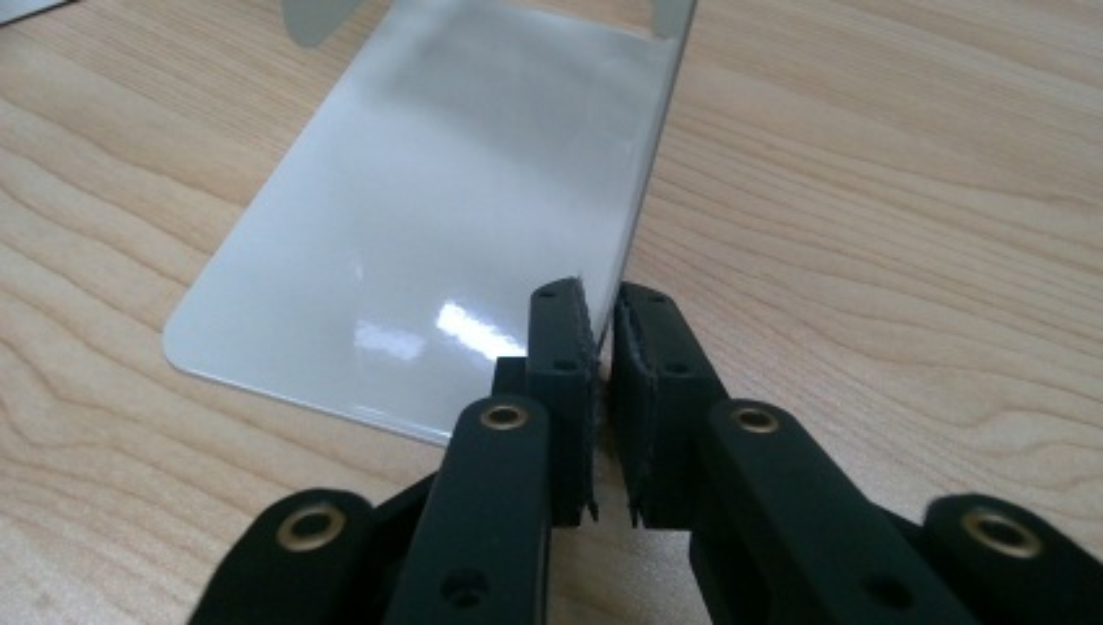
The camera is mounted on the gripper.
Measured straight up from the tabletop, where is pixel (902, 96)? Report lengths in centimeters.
~0 cm
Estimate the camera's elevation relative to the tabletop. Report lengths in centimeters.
~10 cm
